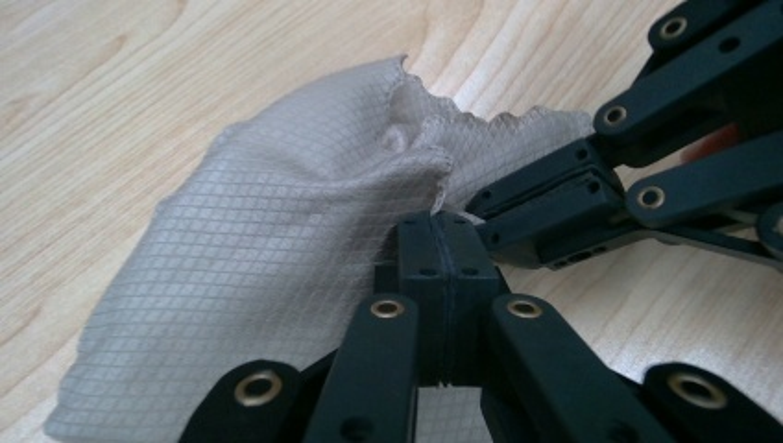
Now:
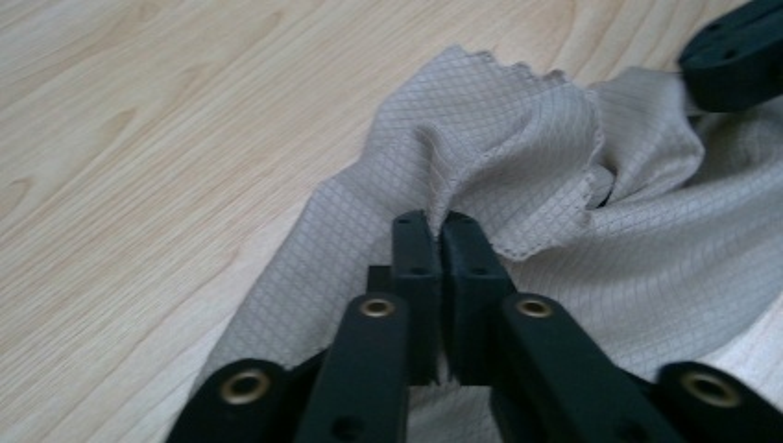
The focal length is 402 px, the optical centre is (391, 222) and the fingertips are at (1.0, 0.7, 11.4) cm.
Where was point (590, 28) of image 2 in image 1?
[439, 50]
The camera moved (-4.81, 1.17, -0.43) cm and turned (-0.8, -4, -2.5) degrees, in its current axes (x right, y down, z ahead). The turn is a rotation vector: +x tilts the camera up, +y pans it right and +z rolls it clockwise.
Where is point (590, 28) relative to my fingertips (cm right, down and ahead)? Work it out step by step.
Match in image 1: (439, 50)
Lens distortion: small
Without the rotation = (439, 50) rotated by (0.8, 4, 2.5) degrees = (476, 44)
Shift in x = 476 - 590 = -114 px
Pixels from centre = 476 - 391 = 85 px
Depth = (focal length · move right - pixels from centre · move ahead) / shift = (402 · (-4.81) - 85 · (-0.43)) / (-114) = (-1933.62 - (-36.55)) / (-114) = -1897.07 / (-114) = 16.6 cm
Right of the camera = (x - centre x) · depth / focal length = (590 - 391) · 16.6 / 402 = 8.2 cm
Down from the camera = (y - centre y) · depth / focal length = (28 - 222) · 16.6 / 402 = -8.0 cm
From the fingertips = (right, down, depth) - fingertips = (8.2, -8.0, 16.6) - (1.0, 0.7, 11.4) = (7.2, -8.7, 5.2) cm
Between the fingers? no
